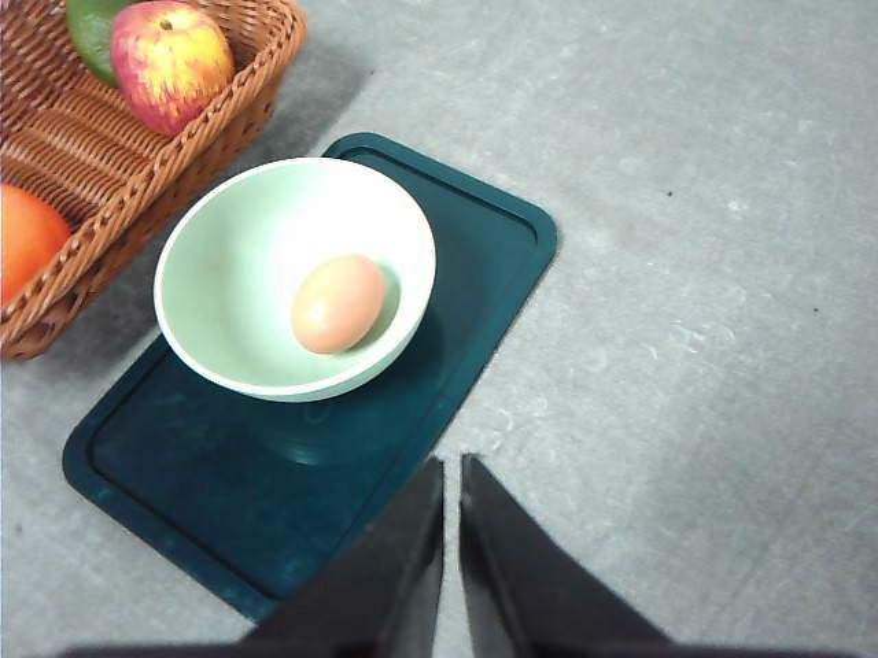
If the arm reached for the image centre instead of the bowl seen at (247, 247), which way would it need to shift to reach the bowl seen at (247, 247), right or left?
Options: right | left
left

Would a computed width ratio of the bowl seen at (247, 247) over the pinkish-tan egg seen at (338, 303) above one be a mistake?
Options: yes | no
no

